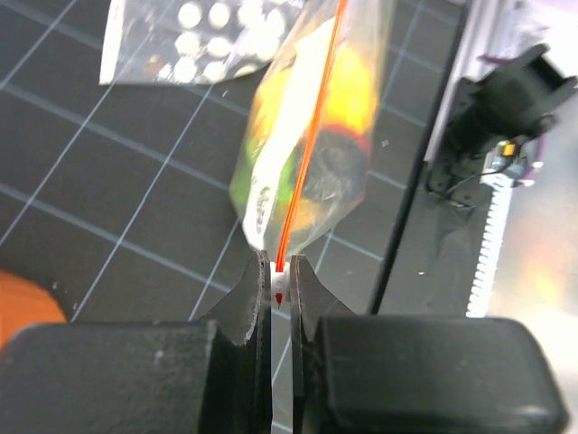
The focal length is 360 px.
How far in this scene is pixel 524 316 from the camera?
0.440 meters

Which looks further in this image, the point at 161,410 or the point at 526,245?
the point at 526,245

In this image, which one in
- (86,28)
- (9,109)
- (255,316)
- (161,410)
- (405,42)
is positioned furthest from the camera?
(405,42)

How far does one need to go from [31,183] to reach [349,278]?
0.378m

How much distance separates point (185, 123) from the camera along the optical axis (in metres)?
0.442

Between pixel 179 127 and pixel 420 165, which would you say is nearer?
pixel 179 127

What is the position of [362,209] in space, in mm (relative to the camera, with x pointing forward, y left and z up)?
(449, -92, 12)

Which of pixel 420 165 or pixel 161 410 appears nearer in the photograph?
pixel 161 410

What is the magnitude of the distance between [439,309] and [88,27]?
1.872 feet

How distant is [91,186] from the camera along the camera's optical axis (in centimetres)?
40.2

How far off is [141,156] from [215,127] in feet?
0.315

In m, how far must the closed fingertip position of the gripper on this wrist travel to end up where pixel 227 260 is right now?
0.265

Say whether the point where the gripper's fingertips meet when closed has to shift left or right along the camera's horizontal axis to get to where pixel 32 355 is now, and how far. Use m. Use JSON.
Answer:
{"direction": "left", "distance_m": 0.020}

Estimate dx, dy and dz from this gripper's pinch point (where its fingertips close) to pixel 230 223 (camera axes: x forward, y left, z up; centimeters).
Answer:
(26.7, 6.6, 1.3)

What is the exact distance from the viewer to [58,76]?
432 mm

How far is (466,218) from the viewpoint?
0.466 metres

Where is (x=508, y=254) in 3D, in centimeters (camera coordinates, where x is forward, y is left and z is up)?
(46.1, -28.8, -4.7)

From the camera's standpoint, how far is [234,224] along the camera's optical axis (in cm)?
41.6

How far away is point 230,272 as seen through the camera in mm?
400

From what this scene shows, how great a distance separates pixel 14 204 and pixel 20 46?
20.8 cm

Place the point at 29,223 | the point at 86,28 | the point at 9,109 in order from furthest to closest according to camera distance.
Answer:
the point at 86,28 → the point at 9,109 → the point at 29,223

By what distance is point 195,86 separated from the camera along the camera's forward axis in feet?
1.505

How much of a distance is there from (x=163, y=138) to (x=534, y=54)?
417 millimetres

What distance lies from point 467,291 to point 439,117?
0.801ft

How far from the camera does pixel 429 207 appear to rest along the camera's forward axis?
0.462m

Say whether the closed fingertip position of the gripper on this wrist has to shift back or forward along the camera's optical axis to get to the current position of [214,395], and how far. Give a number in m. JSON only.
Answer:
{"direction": "back", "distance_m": 0.112}

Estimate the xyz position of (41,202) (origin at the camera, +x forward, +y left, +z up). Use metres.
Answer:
(0.388, 0.274, 0.019)
